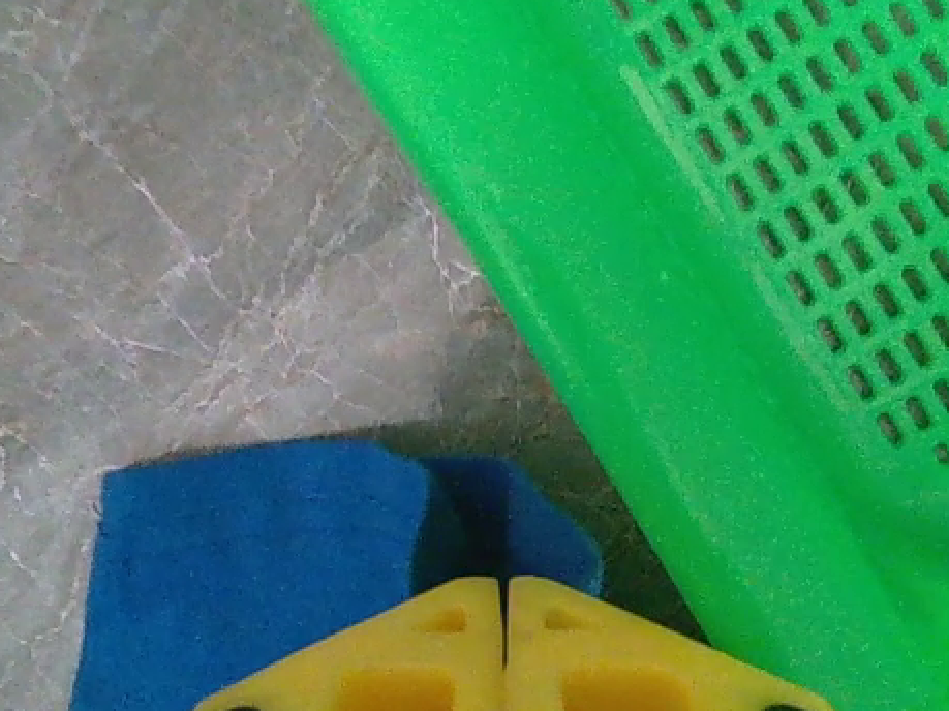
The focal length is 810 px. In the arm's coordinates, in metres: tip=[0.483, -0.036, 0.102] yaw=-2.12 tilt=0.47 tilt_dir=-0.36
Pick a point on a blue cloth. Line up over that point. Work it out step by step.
Blue cloth: at (255, 592)
Going straight down, the gripper lands at: (546, 479)
Error right in the picture ≈ -0.063 m
Error up in the picture ≈ -0.025 m
Picture right, in the arm's axes = (cos(yaw), sin(yaw)) = (cos(-2.12), sin(-2.12)) = (-0.522, -0.853)
Picture up, in the arm's axes = (-sin(yaw), cos(yaw)) = (0.853, -0.522)
Move = error right · picture right + error up · picture up = -0.063 · (-0.522, -0.853) + (-0.025) · (0.853, -0.522) = (0.012, 0.067) m
Goal = tip + move = (0.483, -0.036) + (0.012, 0.067) = (0.495, 0.031) m
Distance to move = √(0.012² + 0.067²) = 0.068 m
Lined up before the move (within 0.02 m)? 0.068 ≥ 0.02, so no
